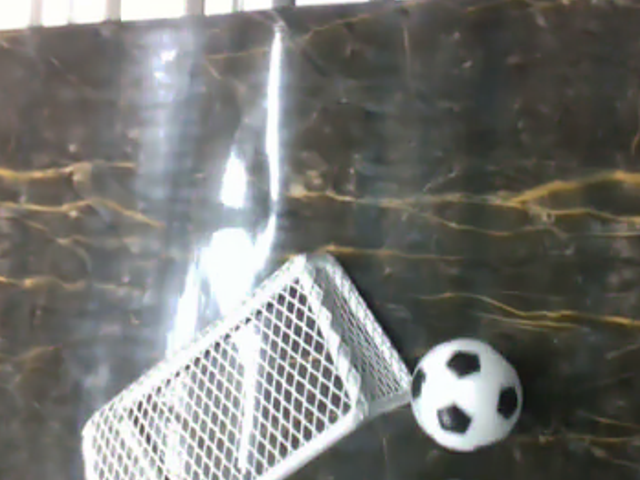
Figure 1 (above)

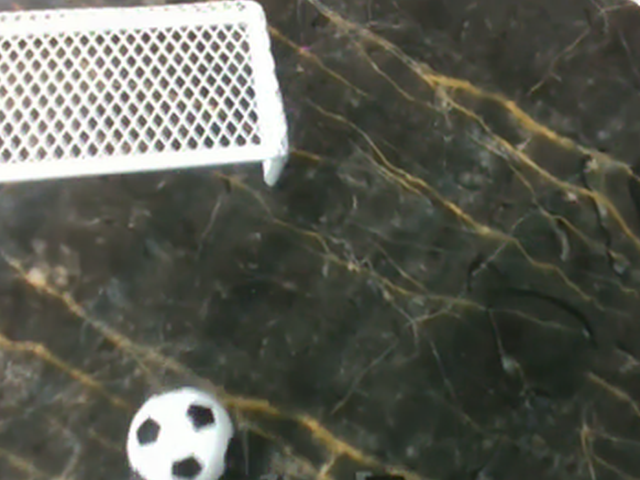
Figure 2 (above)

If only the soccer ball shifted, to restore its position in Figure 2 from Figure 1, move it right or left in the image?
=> left
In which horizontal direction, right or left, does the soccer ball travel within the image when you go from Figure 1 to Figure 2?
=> left
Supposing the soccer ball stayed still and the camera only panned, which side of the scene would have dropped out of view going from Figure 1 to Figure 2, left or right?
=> left
